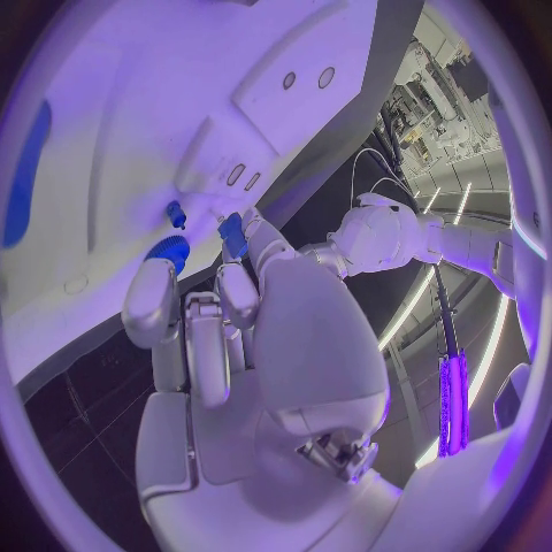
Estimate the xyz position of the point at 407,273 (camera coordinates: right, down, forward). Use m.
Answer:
(1.220, -0.016, 1.067)

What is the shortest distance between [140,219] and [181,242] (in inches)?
2.40

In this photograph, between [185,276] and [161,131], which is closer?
[161,131]

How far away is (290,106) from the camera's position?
4.27 inches

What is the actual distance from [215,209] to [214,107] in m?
0.11

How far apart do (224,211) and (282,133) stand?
110 mm

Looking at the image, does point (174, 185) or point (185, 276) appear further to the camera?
point (185, 276)

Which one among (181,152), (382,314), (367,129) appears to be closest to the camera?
(181,152)

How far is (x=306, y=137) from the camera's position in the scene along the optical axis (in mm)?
180

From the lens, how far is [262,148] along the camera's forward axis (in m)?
0.14

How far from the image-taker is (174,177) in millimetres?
97

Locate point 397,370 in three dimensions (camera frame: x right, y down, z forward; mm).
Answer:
(2073, 1253, 1858)

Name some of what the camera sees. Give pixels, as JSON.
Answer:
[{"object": "small blue block", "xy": [232, 236]}]

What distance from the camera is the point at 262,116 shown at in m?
0.10

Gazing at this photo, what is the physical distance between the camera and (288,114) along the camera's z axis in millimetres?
117

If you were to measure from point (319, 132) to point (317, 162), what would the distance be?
121 mm

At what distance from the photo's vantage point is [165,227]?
5.10 inches

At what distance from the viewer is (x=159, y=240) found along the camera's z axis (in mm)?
136
